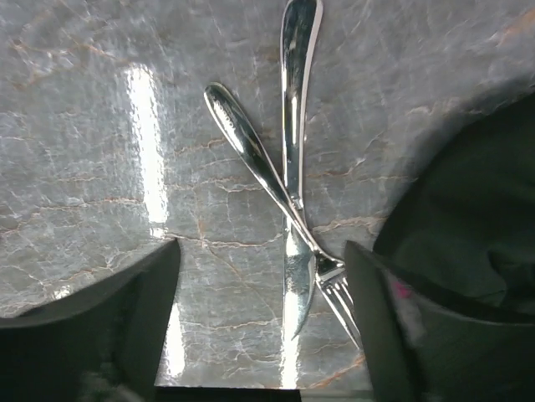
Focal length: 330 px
Prompt: Without moving the gripper, would the knife at 302,18 need to be moved left to get in line with it? Format: JSON
Response: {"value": true}

Prompt: Toward the slim silver utensil at 229,116 in the image: is the knife at 302,18 moved up or down? Format: JSON
Response: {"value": "down"}

Prompt: hand right of the slim silver utensil at 229,116? Format: JSON
Response: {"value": true}

